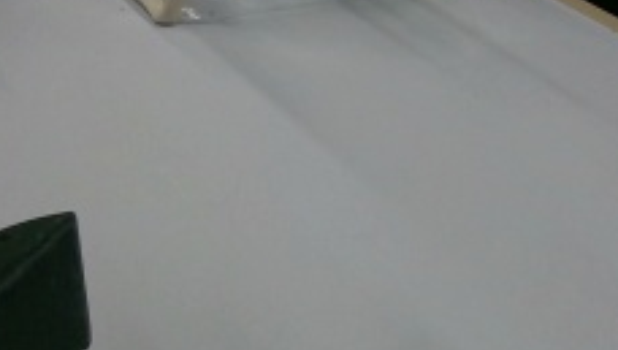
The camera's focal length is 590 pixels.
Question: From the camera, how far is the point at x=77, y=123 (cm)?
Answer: 25 cm

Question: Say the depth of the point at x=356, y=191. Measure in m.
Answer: 0.24 m

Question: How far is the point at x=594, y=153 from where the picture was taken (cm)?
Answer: 30 cm

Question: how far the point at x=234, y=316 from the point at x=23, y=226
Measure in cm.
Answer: 11 cm

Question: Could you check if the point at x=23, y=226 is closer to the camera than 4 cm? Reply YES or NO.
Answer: NO

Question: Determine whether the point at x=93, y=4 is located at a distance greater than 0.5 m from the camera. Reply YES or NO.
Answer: NO

